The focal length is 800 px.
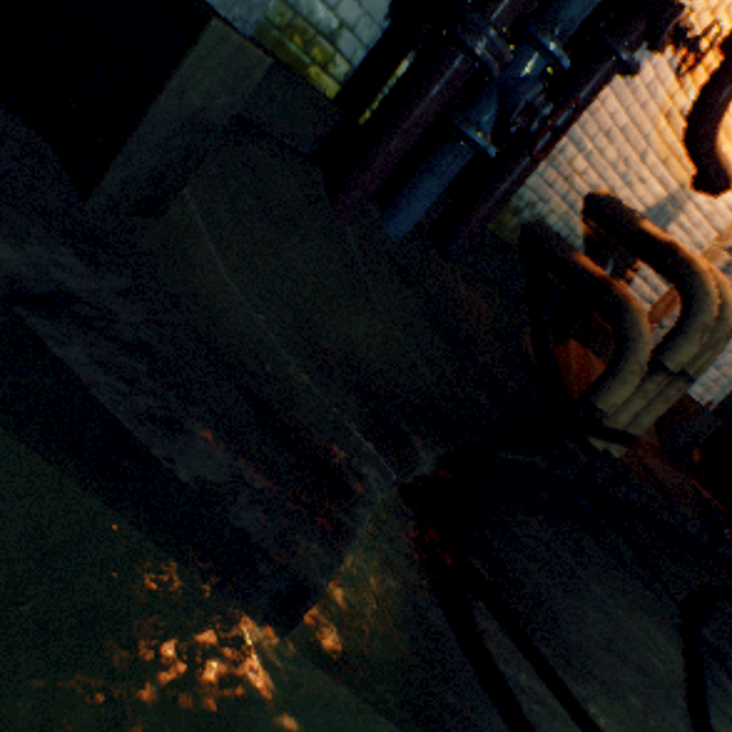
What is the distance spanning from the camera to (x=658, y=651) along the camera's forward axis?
286 centimetres

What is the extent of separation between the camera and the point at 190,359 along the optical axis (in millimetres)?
1684

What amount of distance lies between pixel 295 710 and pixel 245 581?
0.23m

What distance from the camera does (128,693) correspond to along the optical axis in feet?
3.72

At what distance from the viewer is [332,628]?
1.53 meters

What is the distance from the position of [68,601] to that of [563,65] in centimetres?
329

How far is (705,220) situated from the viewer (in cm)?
610

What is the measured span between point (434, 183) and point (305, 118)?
83 centimetres

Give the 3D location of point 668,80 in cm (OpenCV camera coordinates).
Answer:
(192, -180, 506)

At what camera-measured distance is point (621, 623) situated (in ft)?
9.23

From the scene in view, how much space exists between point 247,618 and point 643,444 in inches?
213

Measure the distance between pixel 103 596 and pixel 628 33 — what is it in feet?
12.9

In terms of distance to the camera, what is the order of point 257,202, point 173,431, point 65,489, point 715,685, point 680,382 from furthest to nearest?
point 680,382, point 715,685, point 257,202, point 173,431, point 65,489

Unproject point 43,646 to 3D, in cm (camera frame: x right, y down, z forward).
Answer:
(-45, 39, 110)

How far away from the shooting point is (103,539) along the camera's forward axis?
4.29 ft

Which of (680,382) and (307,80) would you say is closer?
(307,80)

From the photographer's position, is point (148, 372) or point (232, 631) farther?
point (148, 372)

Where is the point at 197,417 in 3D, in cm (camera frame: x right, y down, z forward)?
(-32, 10, 154)

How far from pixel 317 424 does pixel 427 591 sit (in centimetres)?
49

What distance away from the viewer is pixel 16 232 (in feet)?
4.58

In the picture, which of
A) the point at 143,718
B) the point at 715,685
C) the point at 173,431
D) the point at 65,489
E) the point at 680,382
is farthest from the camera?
the point at 680,382

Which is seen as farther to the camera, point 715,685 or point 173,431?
point 715,685

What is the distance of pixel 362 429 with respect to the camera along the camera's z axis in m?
2.19
